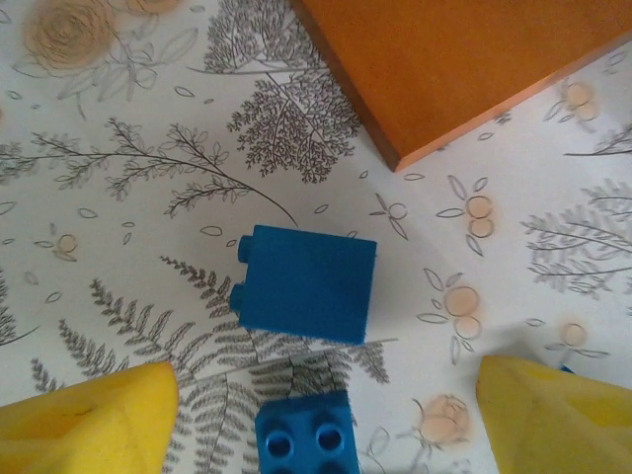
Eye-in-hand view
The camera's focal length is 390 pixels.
How far is the point at [362, 215] located from the point at [442, 415] (m)? A rough figure will do.
My estimate is 0.08 metres.

From the camera's point of view, is the point at [180, 442] more than 0.11 metres away?
yep

Are the camera and the point at [17, 169] separated by more than 0.09 metres?
yep

the depth at the point at [453, 340] (m)? A rough figure will do.
0.14 metres, roughly.

